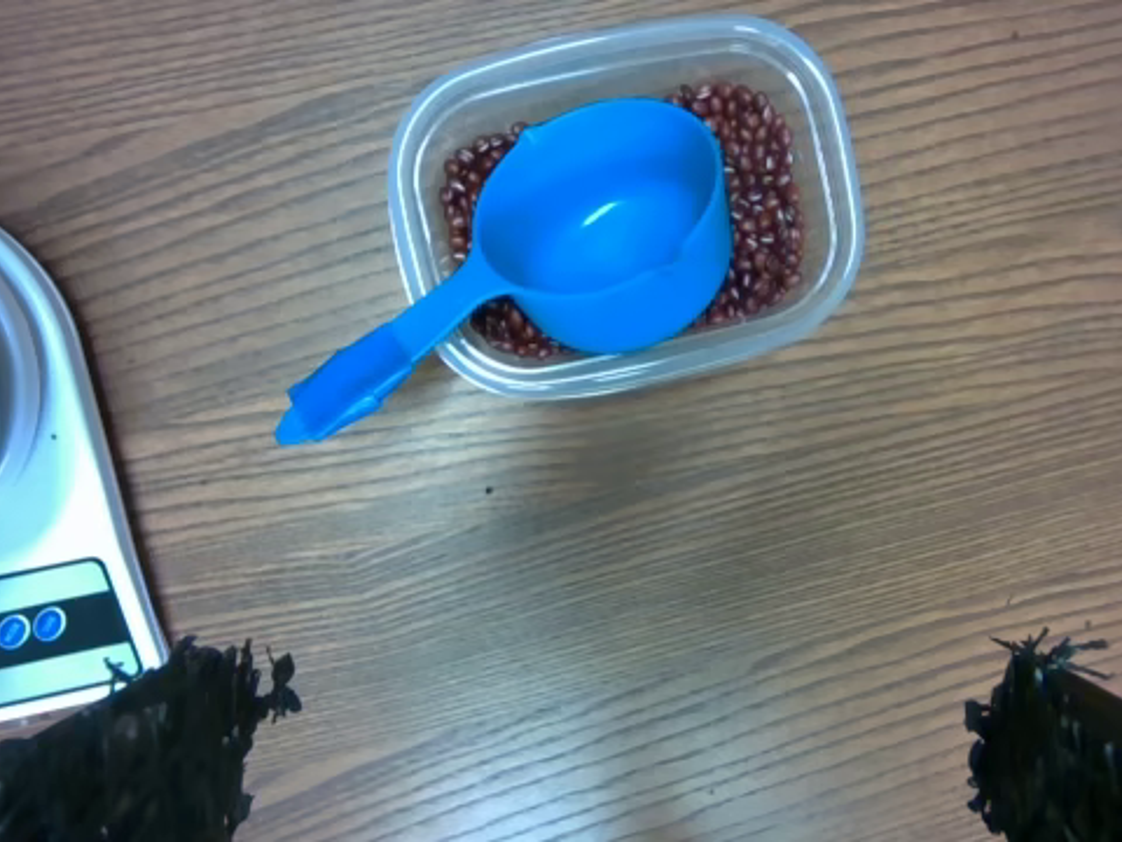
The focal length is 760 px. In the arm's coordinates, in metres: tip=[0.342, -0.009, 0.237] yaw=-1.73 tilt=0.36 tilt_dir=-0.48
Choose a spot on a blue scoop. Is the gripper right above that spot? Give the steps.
Blue scoop: at (601, 211)
Going straight down, the gripper lands at: (568, 446)
Error right in the image ≈ 0.013 m
Error up in the image ≈ 0.097 m
Image right, in the arm's axes = (cos(yaw), sin(yaw)) = (cos(-1.73), sin(-1.73)) = (-0.159, -0.987)
Image up, in the arm's axes = (-sin(yaw), cos(yaw)) = (0.987, -0.159)
Move = error right × image right + error up × image up = 0.013 × (-0.159, -0.987) + 0.097 × (0.987, -0.159) = (0.094, -0.028) m
New position = tip + move = (0.342, -0.009) + (0.094, -0.028) = (0.436, -0.037) m
Distance to move = √(0.094² + (-0.028)²) = 0.098 m
Lined up (within 0.02 m)? 0.098 ≥ 0.02, so no
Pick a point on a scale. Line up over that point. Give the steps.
Scale: at (19, 616)
Going straight down, the gripper lands at: (568, 446)
Error right in the image ≈ -0.222 m
Error up in the image ≈ -0.065 m
Image right, in the arm's axes = (cos(yaw), sin(yaw)) = (cos(-1.73), sin(-1.73)) = (-0.159, -0.987)
Image up, in the arm's axes = (-sin(yaw), cos(yaw)) = (0.987, -0.159)
Move = error right × image right + error up × image up = -0.222 × (-0.159, -0.987) + (-0.065) × (0.987, -0.159) = (-0.029, 0.229) m
New position = tip + move = (0.342, -0.009) + (-0.029, 0.229) = (0.313, 0.220) m
Distance to move = √((-0.029)² + 0.229²) = 0.231 m
Lined up before the move (within 0.02 m)? 0.231 ≥ 0.02, so no
